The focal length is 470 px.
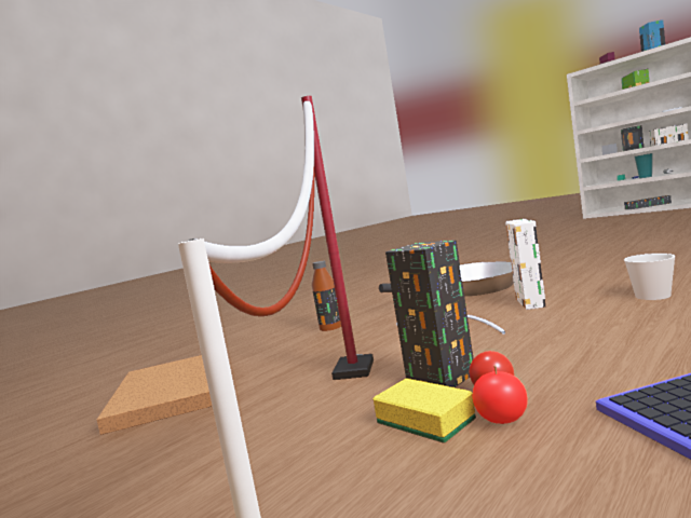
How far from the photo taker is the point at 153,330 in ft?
4.69

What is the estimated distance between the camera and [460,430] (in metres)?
0.54

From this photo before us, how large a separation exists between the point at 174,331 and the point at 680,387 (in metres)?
1.21

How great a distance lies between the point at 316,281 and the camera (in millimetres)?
1068

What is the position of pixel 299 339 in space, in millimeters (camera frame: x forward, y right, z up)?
(1046, -101, -177)

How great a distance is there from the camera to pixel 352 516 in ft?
1.38

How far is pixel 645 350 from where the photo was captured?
67.0 cm

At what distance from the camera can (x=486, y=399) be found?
0.52 m

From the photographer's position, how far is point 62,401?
892mm

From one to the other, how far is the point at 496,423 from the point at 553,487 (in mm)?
126

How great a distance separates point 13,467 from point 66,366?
0.58 m

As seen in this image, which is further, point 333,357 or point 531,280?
point 531,280

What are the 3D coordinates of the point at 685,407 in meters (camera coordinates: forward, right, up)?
(0.474, 0.339, -0.148)

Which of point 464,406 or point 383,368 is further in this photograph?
point 383,368

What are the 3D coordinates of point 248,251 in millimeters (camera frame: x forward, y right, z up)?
(404, -82, 6)

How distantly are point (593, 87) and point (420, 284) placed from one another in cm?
244.6

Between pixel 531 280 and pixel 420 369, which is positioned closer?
pixel 420 369

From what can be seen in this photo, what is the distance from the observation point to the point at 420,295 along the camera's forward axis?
2.102 feet

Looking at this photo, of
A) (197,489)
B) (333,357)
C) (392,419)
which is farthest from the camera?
(333,357)

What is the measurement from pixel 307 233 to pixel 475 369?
278 mm

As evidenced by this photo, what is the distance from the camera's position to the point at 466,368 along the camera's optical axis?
2.211ft

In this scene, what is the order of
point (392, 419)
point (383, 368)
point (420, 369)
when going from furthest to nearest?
point (383, 368)
point (420, 369)
point (392, 419)

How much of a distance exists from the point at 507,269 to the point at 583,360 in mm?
637
